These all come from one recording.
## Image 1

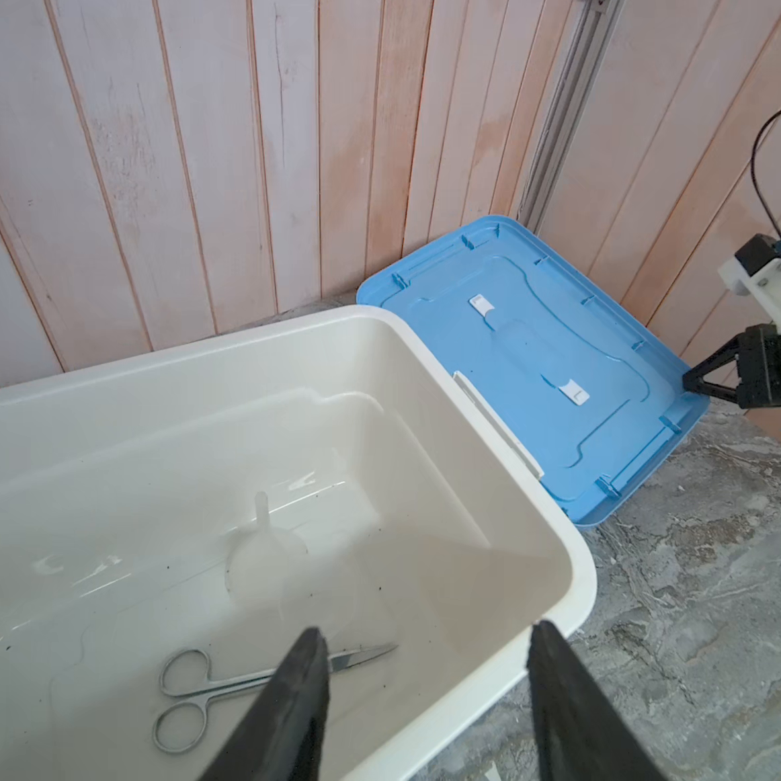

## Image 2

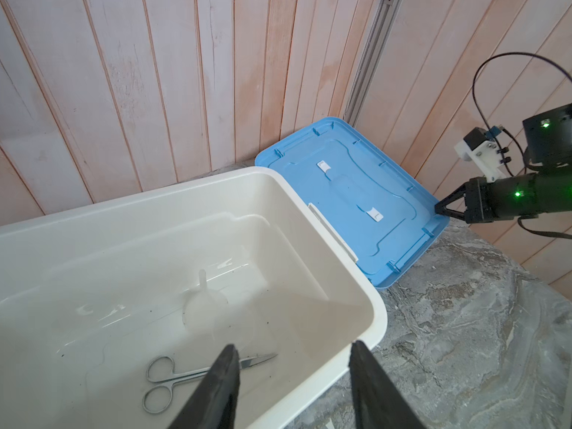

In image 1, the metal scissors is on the left.
